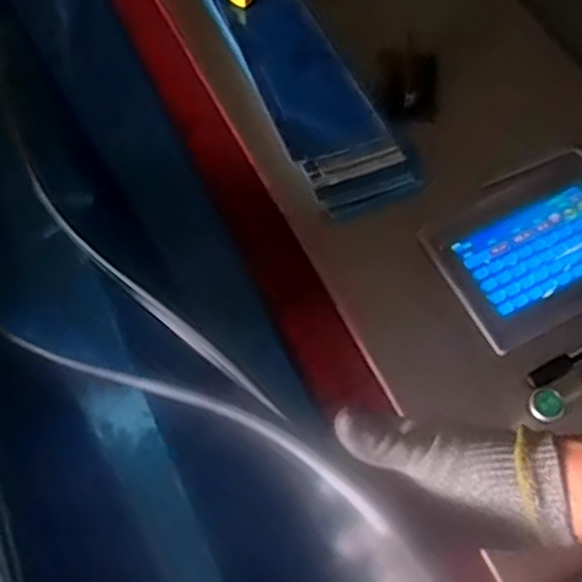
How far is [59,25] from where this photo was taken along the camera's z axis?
82.5cm

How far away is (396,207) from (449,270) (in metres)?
0.080

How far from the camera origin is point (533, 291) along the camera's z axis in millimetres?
650

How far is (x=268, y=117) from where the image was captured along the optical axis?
0.720 meters

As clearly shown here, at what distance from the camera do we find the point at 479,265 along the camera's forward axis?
65.8cm

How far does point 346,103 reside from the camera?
71.5cm

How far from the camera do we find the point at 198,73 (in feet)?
2.607

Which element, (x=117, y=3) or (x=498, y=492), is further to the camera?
(x=117, y=3)

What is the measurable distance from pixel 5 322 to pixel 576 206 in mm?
550

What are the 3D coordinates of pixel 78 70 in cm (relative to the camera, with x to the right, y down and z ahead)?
(-24.2, -25.1, 78.8)

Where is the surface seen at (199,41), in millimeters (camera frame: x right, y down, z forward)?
(-106, -292, 804)

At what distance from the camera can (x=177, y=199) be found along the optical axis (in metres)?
0.700

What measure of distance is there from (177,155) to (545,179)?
380 mm

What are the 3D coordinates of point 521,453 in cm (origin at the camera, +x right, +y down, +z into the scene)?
(12.2, 8.6, 37.2)

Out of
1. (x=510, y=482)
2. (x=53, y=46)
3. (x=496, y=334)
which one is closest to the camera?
(x=510, y=482)

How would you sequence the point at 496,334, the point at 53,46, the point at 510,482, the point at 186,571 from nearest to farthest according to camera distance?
the point at 510,482 → the point at 186,571 → the point at 496,334 → the point at 53,46

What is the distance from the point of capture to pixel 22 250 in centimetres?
65.7

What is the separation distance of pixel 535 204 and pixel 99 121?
0.471 meters

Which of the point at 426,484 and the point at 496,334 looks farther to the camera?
the point at 496,334

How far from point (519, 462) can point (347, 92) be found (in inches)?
18.28

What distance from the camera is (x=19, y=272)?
0.639 m

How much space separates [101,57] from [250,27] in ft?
0.570

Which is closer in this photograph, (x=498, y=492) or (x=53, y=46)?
(x=498, y=492)
